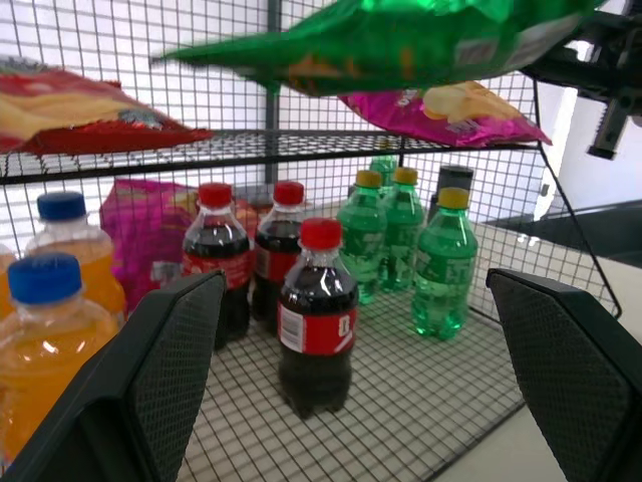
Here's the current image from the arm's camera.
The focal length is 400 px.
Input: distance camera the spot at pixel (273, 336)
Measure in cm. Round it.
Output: It's about 40 centimetres away.
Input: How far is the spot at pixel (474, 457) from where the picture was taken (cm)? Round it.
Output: Estimated at 28 centimetres.
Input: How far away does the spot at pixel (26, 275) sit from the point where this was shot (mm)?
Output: I'd estimate 172 millimetres.
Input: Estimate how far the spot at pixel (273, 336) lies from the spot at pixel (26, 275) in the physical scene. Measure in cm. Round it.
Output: Somewhere around 25 centimetres.
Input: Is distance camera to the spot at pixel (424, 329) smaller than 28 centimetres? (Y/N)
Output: N.
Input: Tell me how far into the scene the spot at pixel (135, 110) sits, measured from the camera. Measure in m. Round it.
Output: It's roughly 0.17 metres from the lens.
